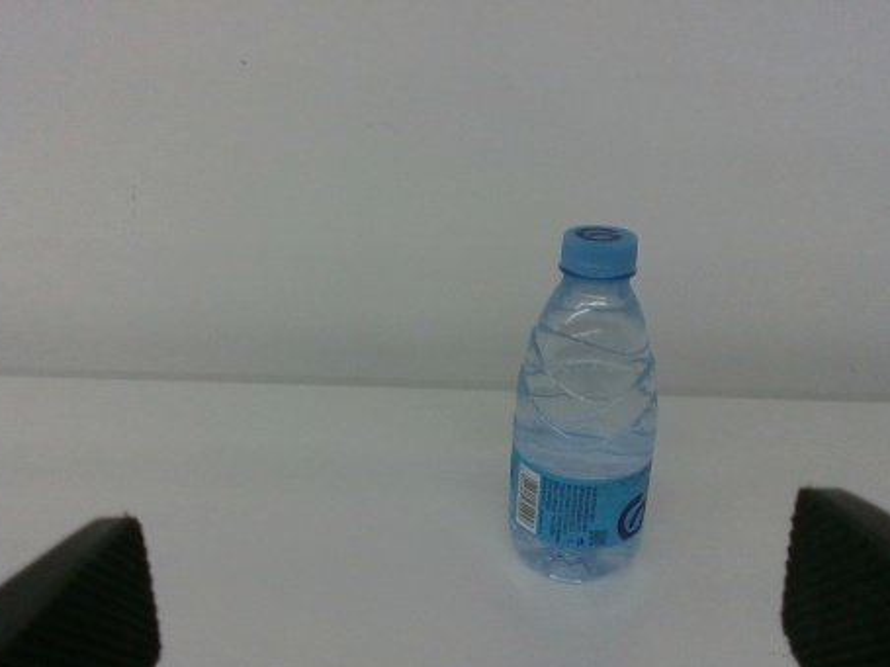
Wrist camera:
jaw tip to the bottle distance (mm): 258
